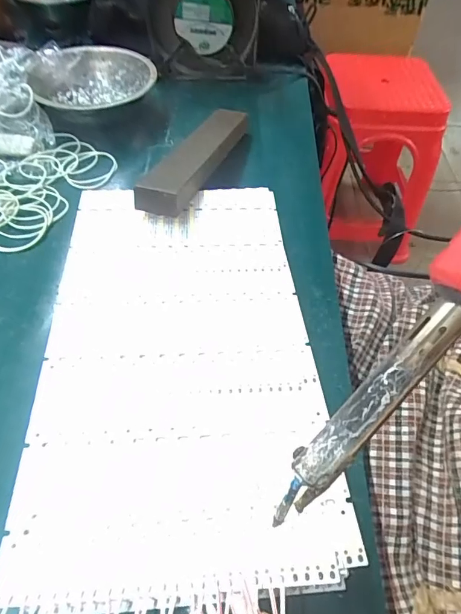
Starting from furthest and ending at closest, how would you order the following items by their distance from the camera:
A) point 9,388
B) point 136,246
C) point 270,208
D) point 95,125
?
point 95,125
point 270,208
point 136,246
point 9,388

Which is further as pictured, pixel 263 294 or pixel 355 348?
pixel 355 348

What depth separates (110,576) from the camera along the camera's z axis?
0.17 meters

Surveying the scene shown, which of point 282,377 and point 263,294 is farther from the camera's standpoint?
point 263,294

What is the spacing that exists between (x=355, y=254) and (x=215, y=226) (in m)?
1.10

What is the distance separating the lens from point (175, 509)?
0.619 feet

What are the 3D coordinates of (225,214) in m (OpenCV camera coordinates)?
(-0.003, -0.068, 0.307)

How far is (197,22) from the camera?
1.406 feet

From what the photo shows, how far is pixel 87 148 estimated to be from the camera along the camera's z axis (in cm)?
39.5

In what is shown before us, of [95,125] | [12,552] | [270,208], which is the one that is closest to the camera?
[12,552]

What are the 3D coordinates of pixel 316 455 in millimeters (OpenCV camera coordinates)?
(32, 54, 152)

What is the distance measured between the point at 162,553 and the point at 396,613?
0.17 meters

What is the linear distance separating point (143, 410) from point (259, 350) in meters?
0.07

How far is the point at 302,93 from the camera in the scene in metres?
0.49

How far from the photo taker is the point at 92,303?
10.01 inches

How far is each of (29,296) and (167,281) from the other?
106 millimetres

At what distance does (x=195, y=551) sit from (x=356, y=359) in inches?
8.41

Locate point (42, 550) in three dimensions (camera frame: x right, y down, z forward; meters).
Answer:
(-0.080, 0.104, 0.177)

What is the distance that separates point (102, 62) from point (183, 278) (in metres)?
0.32

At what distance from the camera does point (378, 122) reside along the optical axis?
969 millimetres

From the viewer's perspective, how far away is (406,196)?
1.17 metres

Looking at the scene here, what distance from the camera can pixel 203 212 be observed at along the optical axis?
1.009 feet

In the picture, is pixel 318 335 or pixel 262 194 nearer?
pixel 318 335
